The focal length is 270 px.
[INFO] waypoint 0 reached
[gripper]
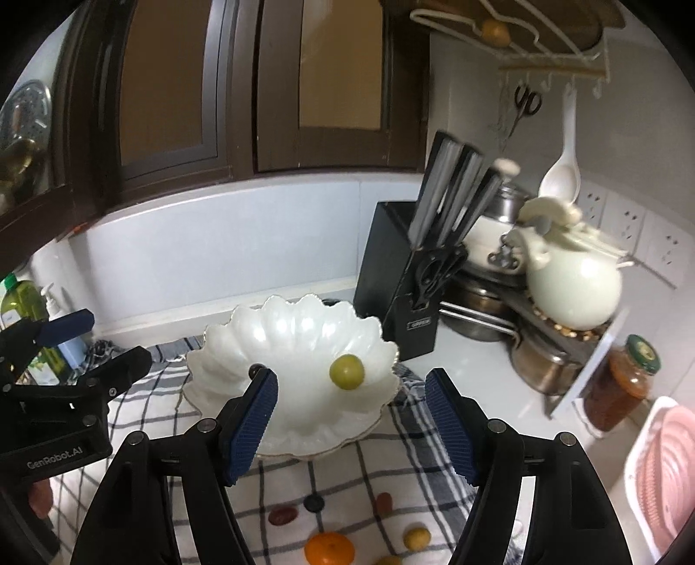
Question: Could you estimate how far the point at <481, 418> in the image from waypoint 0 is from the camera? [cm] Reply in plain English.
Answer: Looks like 7.7 cm.

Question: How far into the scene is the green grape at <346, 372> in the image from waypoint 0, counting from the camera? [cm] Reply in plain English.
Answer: Estimated at 33.6 cm.

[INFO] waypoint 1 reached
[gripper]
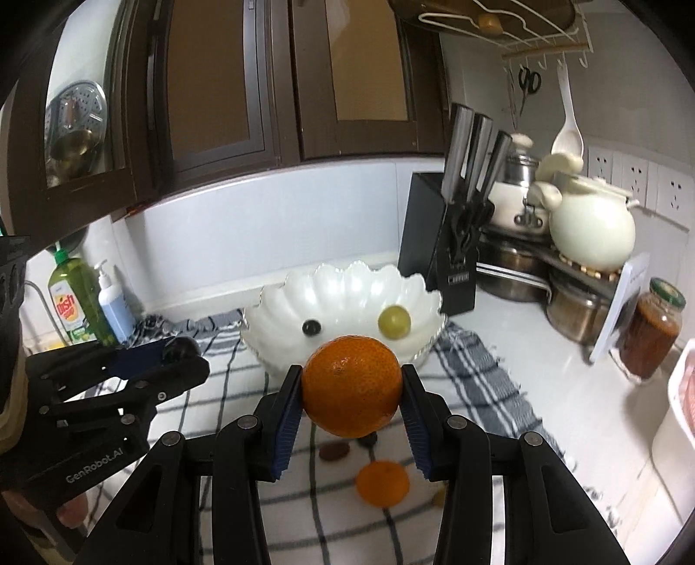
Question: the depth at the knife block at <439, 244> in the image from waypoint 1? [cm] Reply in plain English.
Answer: Approximately 37.6 cm.

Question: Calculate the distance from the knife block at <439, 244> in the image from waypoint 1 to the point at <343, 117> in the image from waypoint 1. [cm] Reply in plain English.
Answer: That's roughly 34.4 cm.

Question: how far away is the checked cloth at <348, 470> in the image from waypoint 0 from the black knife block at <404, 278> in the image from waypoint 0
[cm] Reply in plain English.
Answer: I get 24.2 cm.

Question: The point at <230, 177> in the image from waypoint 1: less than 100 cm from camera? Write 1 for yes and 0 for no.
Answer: 1

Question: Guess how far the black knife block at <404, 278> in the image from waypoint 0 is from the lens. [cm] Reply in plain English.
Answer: The black knife block at <404, 278> in the image from waypoint 0 sits about 33.1 cm away.

